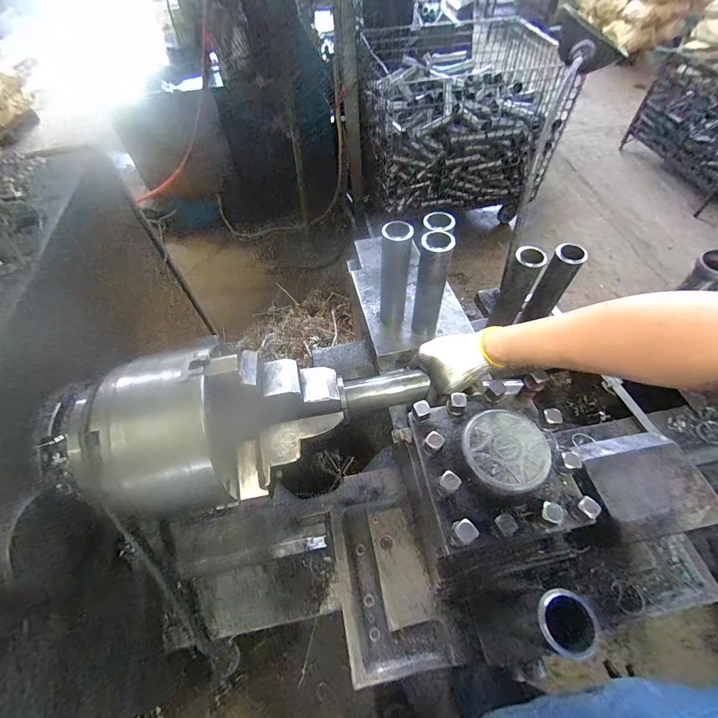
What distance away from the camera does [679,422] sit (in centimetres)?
58.2

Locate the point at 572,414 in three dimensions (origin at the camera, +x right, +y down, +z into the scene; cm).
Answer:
(41.6, 10.8, 67.0)

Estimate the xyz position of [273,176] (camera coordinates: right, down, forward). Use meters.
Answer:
(-0.528, -1.124, 2.122)

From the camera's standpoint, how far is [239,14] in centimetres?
160.5

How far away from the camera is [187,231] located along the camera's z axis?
2.213m

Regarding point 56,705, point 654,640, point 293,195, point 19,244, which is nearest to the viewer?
point 56,705

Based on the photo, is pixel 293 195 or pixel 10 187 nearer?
pixel 10 187

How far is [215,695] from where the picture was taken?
1036 millimetres

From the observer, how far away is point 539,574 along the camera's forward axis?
17.32 inches

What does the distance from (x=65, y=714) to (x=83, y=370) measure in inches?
14.72

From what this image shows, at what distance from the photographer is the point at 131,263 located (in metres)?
0.633

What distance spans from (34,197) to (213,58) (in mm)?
1784

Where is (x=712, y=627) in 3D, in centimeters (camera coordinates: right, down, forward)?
(107.6, 81.9, 104.7)

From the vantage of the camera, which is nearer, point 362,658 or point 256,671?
point 362,658

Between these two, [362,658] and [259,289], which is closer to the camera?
[362,658]

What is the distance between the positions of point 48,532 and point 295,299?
5.468 ft

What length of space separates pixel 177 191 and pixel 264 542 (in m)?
2.203

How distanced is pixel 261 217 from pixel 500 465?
233.4 cm

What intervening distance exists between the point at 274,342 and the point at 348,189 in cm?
137.2

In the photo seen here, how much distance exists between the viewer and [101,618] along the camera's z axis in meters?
0.412

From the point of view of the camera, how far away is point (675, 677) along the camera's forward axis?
1.011 m

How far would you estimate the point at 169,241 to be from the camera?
2.179 m

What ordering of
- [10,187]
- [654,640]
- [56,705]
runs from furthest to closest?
[654,640] > [10,187] > [56,705]
